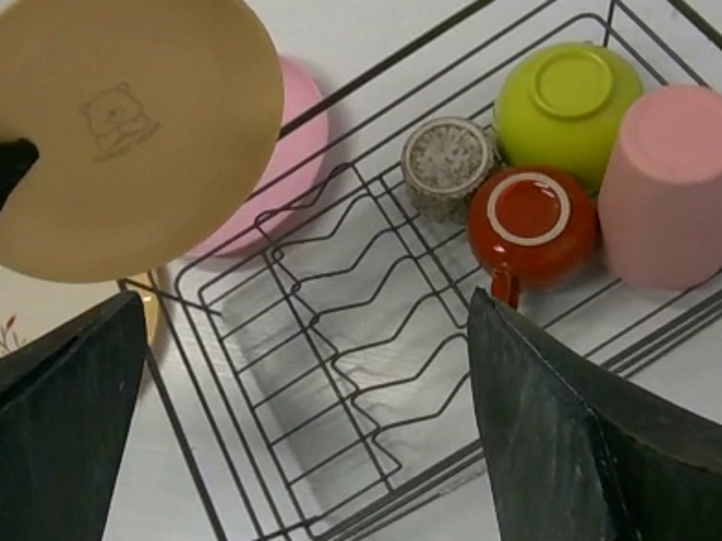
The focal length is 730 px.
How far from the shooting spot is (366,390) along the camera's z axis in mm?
530

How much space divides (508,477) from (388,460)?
40.9 centimetres

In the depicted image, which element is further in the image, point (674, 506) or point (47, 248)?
point (47, 248)

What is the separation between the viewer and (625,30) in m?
0.570

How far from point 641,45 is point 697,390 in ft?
0.873

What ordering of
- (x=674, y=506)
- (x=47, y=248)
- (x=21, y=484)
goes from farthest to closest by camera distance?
1. (x=47, y=248)
2. (x=21, y=484)
3. (x=674, y=506)

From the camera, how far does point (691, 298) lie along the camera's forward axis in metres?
0.494

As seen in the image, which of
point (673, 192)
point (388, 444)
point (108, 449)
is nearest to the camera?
point (108, 449)

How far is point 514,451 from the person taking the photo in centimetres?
11.3

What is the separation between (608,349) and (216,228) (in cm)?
27.3

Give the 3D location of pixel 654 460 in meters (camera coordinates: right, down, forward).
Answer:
(0.027, 0.018, 0.070)

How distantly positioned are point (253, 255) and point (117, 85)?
0.225 meters

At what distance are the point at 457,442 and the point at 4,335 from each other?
0.404 metres

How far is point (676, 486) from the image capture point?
0.062m

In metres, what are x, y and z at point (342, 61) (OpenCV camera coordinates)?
(-0.017, -0.186, 0.635)

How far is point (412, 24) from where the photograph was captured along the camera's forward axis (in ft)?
2.060

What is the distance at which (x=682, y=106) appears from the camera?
14.93 inches

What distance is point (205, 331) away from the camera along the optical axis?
0.585 metres

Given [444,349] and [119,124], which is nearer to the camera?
[119,124]

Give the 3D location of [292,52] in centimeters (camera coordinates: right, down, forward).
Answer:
(-6.3, -20.0, 65.2)

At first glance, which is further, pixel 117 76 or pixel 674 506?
pixel 117 76

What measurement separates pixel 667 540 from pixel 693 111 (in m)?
0.361

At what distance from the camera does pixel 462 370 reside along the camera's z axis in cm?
51.8
